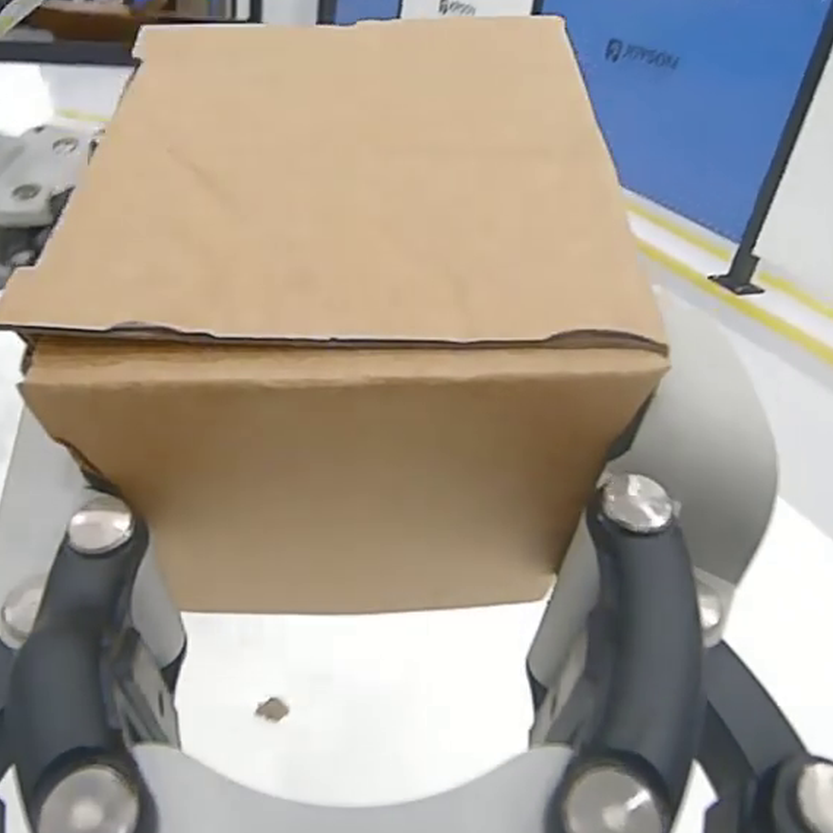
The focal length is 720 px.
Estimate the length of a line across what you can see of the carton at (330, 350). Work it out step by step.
True span ~ 10.5 cm
Endpoints: (319, 27), (339, 613)
Span in the image = sqrt((339 - 319)**2 + (613 - 27)**2) = 586 px
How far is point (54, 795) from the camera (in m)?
0.058
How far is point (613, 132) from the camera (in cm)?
279.8
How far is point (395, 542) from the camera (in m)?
0.113
